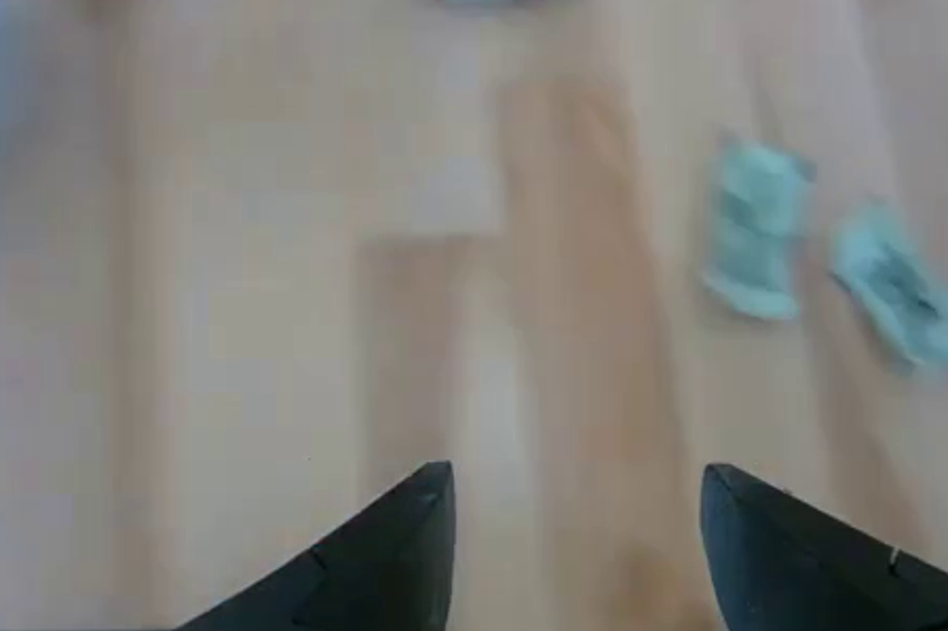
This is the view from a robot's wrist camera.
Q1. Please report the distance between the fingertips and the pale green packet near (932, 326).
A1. Around 155 mm.

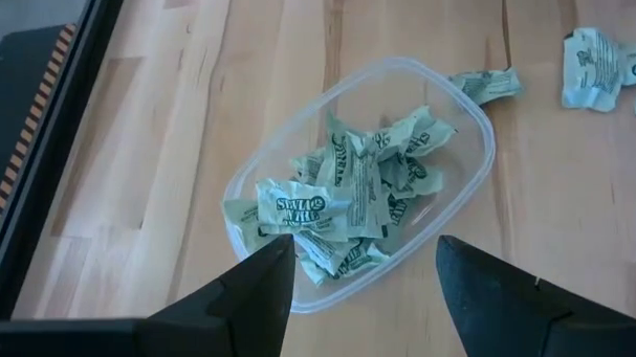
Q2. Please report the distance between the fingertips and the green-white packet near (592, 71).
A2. Around 195 mm.

